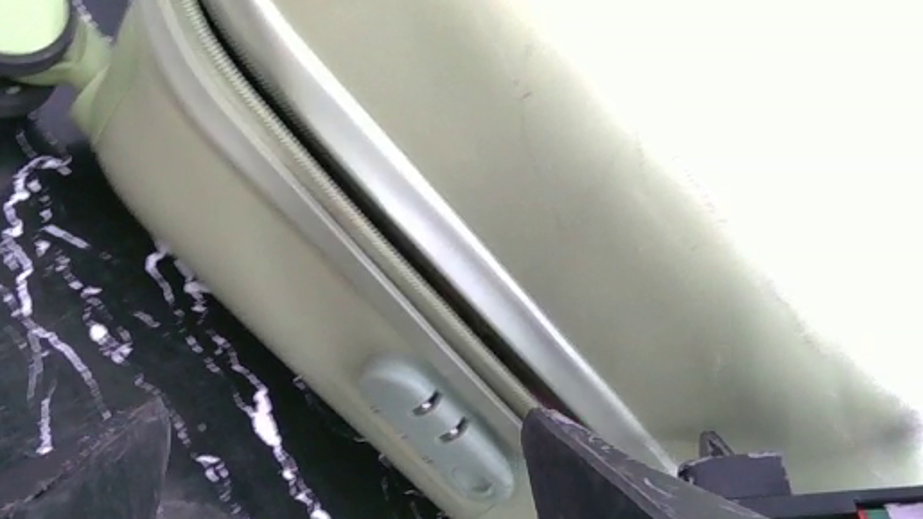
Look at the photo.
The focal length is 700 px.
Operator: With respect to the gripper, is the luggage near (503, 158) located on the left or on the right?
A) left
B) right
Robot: B
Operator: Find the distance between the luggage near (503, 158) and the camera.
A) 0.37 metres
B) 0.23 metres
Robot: B
